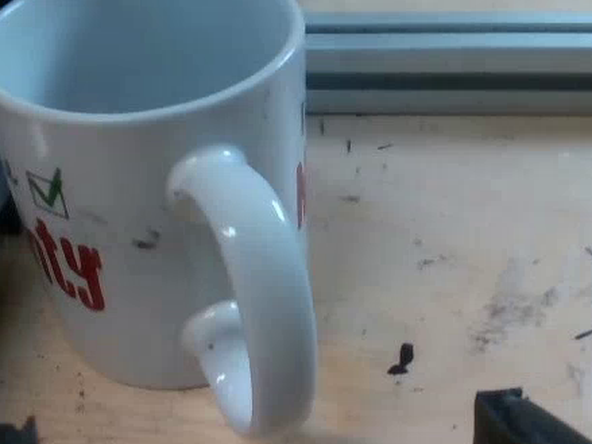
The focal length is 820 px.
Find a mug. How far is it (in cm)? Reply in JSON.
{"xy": [105, 270], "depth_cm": 20.9}
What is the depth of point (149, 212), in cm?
19.2
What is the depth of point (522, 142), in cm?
31.8
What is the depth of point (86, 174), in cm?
18.7
